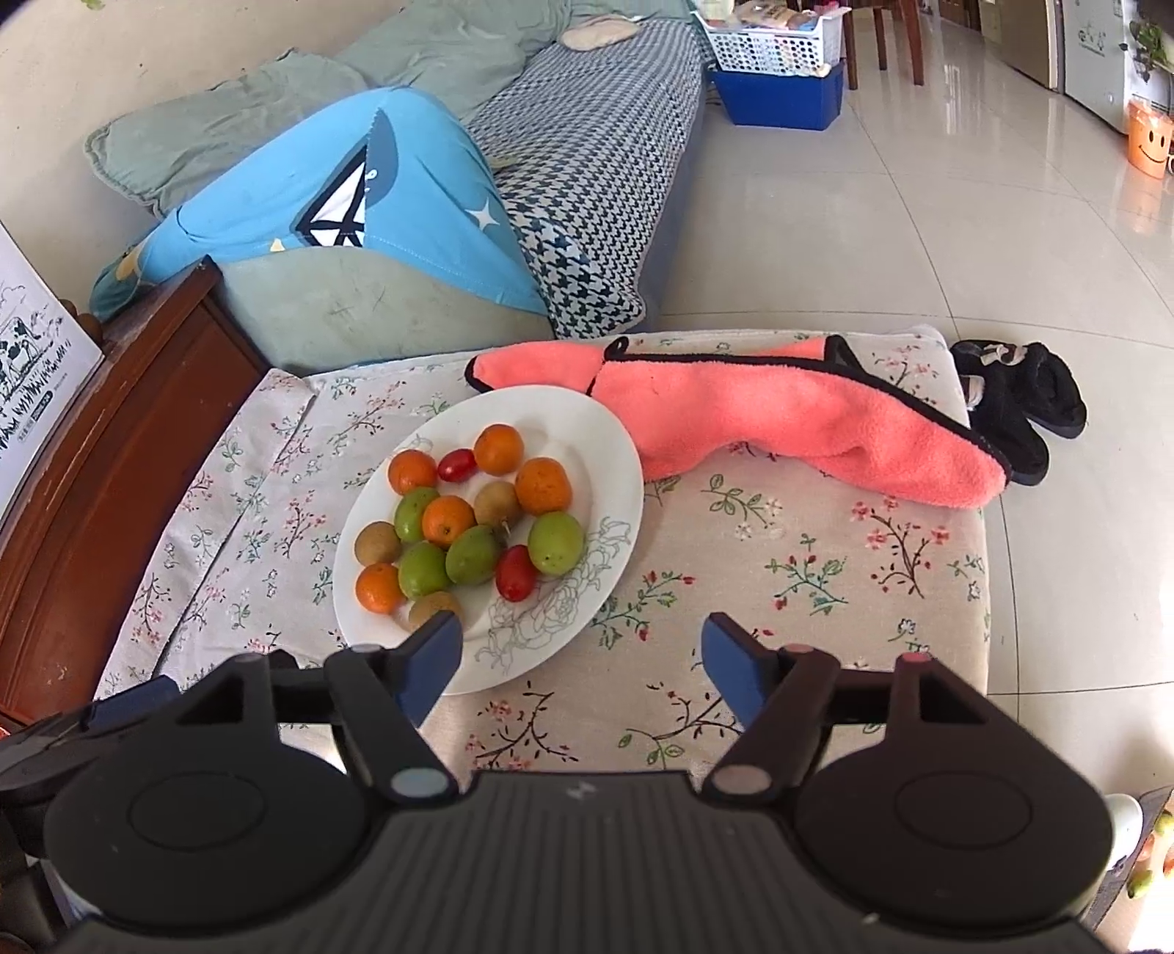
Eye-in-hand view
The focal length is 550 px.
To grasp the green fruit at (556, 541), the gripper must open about 2.8 centimeters.
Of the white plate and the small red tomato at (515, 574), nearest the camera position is the small red tomato.
